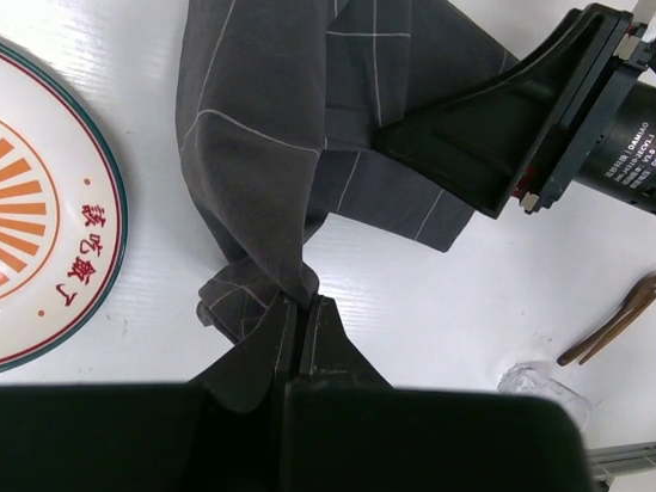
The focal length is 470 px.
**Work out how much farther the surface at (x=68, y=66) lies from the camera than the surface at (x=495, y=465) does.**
0.224 metres

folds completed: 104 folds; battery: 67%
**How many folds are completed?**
104 folds

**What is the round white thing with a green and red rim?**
A plate

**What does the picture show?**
Two black robot grippers are at a dark checked cloth on a white table, beside a decorated plate.

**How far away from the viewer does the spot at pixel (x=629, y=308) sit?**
0.537 metres

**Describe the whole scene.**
A dark grey cloth with thin pale lines lies bunched on a white table, with a black gripper at the bottom and another at the upper right. A white plate with an orange striped design and red Chinese characters is on the left. On the right are a brown utensil and a clear, transparent object.

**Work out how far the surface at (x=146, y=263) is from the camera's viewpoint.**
0.310 metres

